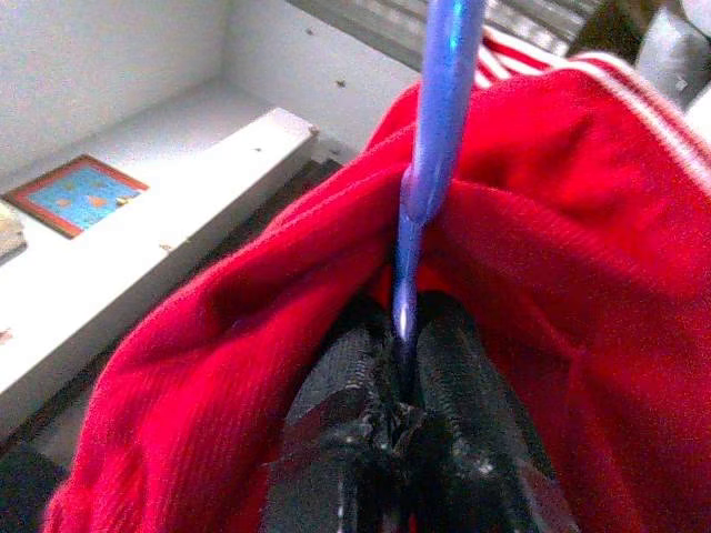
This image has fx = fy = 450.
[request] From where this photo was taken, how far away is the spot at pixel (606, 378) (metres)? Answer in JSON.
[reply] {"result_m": 0.096}
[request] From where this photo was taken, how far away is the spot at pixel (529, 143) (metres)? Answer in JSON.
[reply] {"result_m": 0.094}
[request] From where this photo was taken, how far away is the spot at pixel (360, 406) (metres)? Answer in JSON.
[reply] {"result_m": 0.061}
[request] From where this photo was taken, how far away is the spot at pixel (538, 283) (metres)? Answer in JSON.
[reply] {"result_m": 0.089}
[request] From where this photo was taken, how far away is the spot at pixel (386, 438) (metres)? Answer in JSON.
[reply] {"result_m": 0.059}
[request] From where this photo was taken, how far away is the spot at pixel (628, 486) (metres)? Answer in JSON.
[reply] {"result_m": 0.094}
